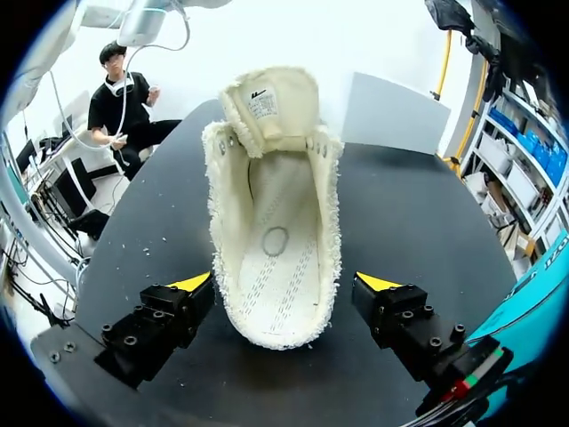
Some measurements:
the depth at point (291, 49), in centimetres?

95.8 centimetres

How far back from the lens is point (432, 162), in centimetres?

32.9 centimetres

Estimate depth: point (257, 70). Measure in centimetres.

12.8 centimetres

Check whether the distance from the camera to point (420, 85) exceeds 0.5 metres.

yes

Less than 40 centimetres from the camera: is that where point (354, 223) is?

yes

